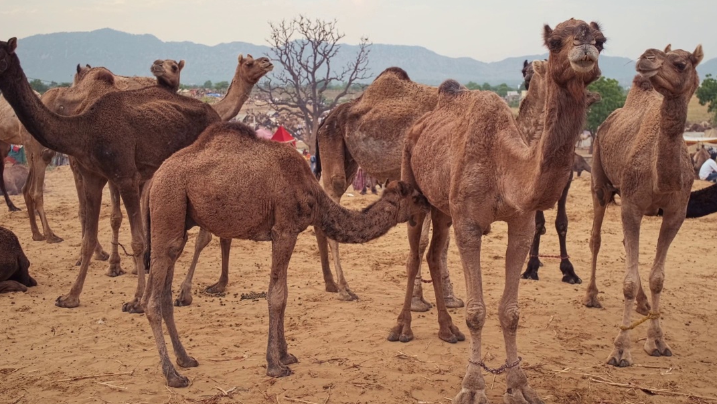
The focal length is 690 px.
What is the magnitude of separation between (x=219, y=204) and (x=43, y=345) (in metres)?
2.84

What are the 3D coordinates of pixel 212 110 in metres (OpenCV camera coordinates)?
(-1.95, -1.22, 9.28)

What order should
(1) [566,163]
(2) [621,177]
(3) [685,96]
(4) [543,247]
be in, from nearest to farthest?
(1) [566,163] < (3) [685,96] < (2) [621,177] < (4) [543,247]

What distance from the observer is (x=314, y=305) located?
863cm

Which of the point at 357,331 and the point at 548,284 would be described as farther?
the point at 548,284

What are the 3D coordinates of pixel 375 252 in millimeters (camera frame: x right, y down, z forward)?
(299, 903, 12274)

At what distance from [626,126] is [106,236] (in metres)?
9.83

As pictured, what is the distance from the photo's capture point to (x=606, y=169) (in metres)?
7.89

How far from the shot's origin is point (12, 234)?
934cm

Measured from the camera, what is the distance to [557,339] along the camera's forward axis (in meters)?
7.43

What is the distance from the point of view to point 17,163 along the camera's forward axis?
68.3ft

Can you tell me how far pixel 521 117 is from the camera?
822 centimetres

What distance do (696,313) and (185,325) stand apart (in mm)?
6172

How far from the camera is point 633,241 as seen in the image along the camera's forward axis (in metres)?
6.82

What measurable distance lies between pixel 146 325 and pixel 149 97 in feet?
9.77

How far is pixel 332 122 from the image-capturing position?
9.31 metres

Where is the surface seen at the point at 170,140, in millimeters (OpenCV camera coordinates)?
(-2366, -775, 8728)

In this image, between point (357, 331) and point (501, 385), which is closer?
point (501, 385)

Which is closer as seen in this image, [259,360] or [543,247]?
[259,360]

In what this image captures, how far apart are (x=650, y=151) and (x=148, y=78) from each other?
26.0 ft

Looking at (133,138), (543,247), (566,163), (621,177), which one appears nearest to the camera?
(566,163)

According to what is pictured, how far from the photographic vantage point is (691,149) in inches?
1615

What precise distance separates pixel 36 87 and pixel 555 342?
161 ft
